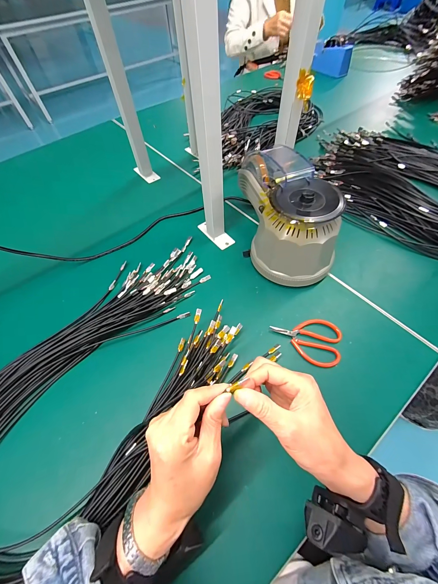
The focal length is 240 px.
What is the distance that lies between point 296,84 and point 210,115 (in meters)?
0.18

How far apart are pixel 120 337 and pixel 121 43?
201.2 cm

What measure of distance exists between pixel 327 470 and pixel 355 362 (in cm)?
23.0

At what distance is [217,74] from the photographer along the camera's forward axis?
0.31m

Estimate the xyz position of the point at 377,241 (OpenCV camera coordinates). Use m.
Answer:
(0.338, -0.109, 0.507)

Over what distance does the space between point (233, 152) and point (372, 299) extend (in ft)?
1.89

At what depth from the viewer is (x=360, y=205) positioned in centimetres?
57.5

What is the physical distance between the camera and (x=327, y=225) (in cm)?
38.2

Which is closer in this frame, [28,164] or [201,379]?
[201,379]

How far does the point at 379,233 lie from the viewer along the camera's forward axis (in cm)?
51.9

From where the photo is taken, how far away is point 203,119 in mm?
345

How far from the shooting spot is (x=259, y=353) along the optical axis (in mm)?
395

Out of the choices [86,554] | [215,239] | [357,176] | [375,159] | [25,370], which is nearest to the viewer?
[86,554]

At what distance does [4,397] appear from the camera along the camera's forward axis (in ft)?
1.19

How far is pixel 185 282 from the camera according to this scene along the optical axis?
1.562 feet

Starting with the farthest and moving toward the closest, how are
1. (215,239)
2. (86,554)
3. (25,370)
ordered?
1. (215,239)
2. (25,370)
3. (86,554)

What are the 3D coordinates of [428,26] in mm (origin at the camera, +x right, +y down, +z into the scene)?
(1150, -1452, 1300)

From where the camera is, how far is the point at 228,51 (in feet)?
4.04

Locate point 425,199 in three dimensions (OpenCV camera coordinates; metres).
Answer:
(0.438, -0.195, 0.503)

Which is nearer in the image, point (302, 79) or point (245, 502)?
point (245, 502)

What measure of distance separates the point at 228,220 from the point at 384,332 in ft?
1.29

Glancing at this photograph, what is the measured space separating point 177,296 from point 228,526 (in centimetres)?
34.1

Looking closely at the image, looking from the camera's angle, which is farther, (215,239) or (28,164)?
(28,164)
